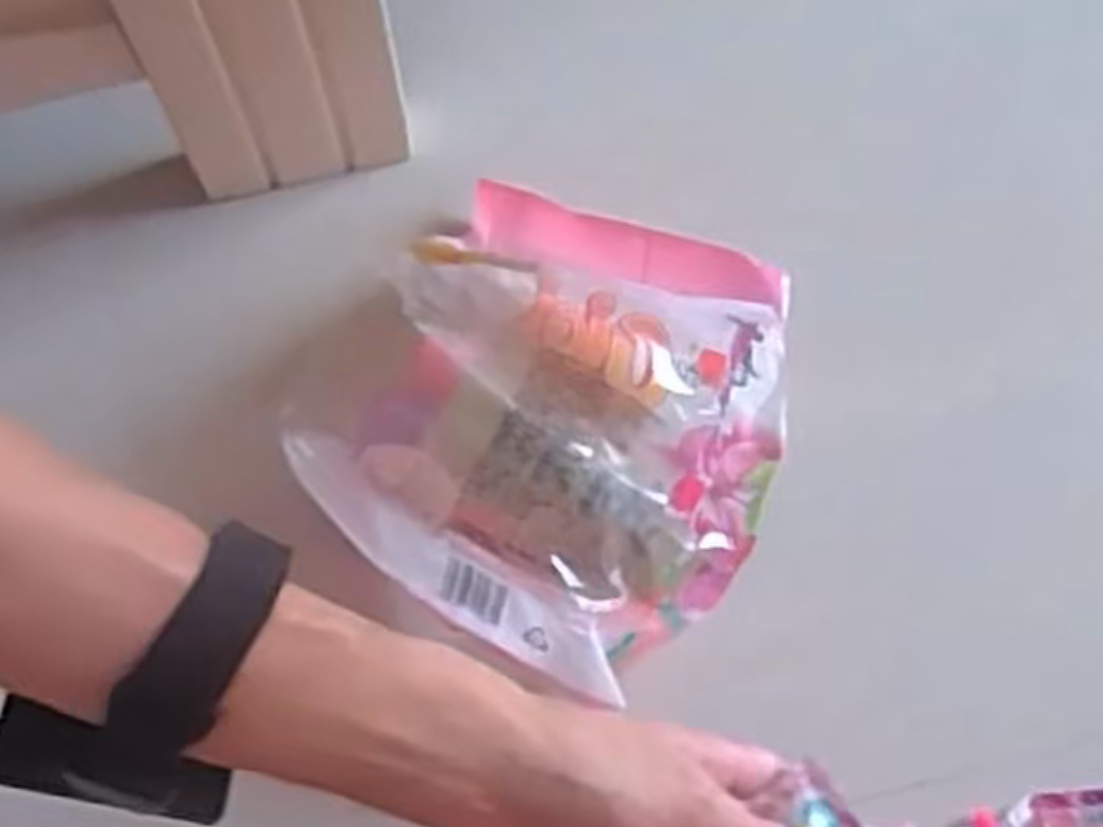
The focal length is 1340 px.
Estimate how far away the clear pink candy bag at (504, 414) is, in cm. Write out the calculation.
Edges: (722, 245), (453, 630)
Physical size ≈ 18.9 cm
Size in pixels = √((722 - 453)² + (630 - 245)²) = 470 px
Depth = focal length · physical size / size in pixels = 1340 · 18.9 / 470 = 53.9 cm
